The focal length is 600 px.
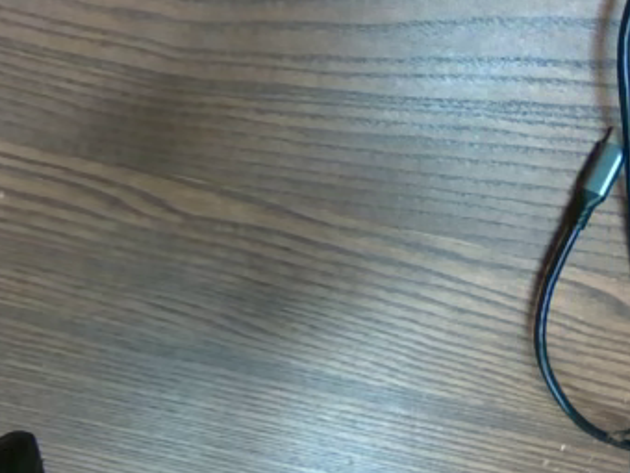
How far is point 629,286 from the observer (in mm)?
255

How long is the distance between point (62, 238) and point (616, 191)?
0.23m

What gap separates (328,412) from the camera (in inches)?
10.83

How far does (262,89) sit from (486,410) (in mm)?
173

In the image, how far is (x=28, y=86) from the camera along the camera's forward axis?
0.24 meters

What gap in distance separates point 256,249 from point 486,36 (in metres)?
0.13

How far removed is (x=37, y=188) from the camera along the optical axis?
254 millimetres

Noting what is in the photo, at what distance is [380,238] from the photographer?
254 millimetres

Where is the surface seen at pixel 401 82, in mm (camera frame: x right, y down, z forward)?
(34, -60, 237)

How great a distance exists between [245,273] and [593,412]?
0.566ft

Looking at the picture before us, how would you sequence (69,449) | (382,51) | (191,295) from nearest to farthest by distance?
(382,51)
(191,295)
(69,449)

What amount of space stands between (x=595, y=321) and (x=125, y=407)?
0.22m

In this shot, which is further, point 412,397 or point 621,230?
point 412,397

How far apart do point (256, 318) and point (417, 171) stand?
9.4cm

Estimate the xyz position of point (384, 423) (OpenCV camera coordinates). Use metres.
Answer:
(0.032, 0.087, 0.276)

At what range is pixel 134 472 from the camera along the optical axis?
0.29m

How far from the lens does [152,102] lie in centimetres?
24.3

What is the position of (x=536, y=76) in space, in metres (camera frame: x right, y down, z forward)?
(0.087, -0.063, 0.235)

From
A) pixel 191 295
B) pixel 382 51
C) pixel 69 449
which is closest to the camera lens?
pixel 382 51

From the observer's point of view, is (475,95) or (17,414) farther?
(17,414)

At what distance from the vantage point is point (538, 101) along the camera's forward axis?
23.7 cm

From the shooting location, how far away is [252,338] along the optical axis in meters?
0.27
